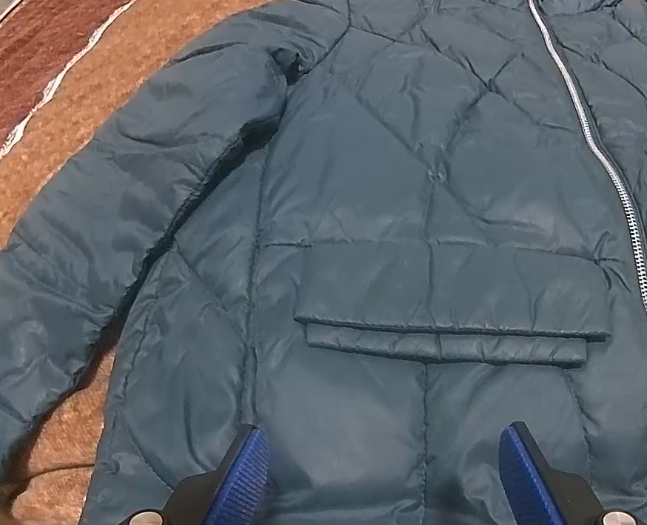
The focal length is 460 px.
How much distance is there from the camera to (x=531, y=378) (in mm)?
160

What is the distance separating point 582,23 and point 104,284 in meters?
0.42

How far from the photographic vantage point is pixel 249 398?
0.576 ft

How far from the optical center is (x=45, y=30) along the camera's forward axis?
0.55 m

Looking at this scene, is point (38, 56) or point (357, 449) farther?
point (38, 56)

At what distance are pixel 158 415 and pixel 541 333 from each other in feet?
0.53

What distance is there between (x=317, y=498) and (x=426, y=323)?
79 millimetres

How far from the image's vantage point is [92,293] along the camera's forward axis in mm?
221

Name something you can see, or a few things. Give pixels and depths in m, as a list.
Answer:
- zipper [644,282]: 0.177 m
- teal quilted jacket [444,207]: 0.214 m

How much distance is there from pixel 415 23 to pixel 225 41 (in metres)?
0.15

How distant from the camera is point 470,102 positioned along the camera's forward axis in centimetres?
26.1

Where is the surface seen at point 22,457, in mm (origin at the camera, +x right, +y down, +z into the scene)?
(-169, 98, 196)

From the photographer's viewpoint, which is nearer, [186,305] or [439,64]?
[186,305]

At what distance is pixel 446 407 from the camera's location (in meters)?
0.16

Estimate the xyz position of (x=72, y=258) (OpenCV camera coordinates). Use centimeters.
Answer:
(-14.3, -0.6, 23.4)

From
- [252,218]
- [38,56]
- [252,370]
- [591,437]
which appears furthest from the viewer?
[38,56]

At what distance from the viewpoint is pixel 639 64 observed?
0.28 meters

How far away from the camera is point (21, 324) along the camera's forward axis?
0.22 meters
